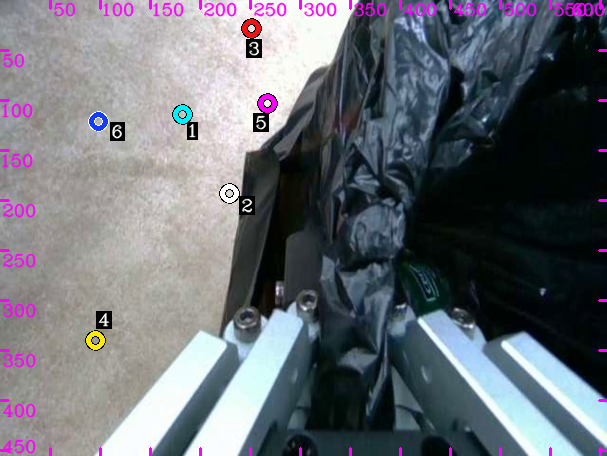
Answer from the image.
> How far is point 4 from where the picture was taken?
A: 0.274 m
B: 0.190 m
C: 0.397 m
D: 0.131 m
C
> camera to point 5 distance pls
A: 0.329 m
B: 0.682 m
B
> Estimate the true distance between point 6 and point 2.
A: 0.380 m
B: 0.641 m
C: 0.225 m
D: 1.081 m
C
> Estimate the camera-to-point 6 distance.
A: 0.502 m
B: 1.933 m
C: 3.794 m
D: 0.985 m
A
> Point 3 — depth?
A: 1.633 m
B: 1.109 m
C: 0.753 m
C
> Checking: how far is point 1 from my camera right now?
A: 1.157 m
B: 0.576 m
B
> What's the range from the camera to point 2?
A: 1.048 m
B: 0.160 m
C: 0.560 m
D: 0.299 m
C
